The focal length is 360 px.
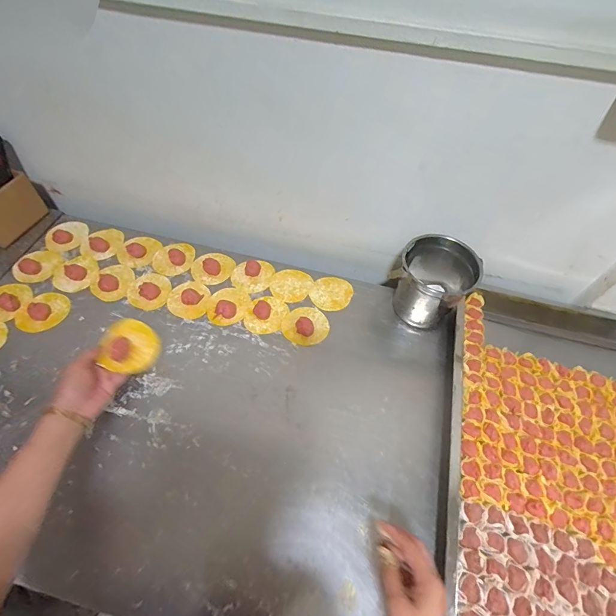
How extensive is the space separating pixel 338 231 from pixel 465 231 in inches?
9.43

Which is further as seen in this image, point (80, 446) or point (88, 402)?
point (80, 446)

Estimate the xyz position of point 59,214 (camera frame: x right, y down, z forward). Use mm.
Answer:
(-578, -216, 828)

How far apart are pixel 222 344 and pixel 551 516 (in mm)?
561

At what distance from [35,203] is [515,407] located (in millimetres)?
1030

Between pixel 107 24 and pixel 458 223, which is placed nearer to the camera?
pixel 107 24

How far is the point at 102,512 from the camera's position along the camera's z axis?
49.0 centimetres

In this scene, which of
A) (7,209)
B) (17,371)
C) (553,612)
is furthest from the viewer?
(7,209)

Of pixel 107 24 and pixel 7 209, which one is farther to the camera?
pixel 7 209

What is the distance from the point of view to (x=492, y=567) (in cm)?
45.6

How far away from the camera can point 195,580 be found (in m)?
0.459

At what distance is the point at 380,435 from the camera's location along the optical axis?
576mm

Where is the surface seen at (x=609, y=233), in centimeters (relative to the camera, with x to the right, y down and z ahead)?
(49.1, -12.1, 58.1)

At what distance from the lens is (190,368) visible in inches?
24.46

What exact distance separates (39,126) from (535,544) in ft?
4.070

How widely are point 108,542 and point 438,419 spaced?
511mm

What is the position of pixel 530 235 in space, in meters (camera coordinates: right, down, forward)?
(0.393, -0.129, 0.629)

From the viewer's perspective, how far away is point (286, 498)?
51.8cm

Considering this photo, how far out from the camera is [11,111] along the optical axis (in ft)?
2.349

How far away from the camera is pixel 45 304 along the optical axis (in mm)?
675

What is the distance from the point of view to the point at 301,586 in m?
0.463

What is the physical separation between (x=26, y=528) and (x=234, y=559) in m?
0.246

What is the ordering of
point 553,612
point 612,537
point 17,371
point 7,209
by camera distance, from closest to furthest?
point 553,612, point 612,537, point 17,371, point 7,209
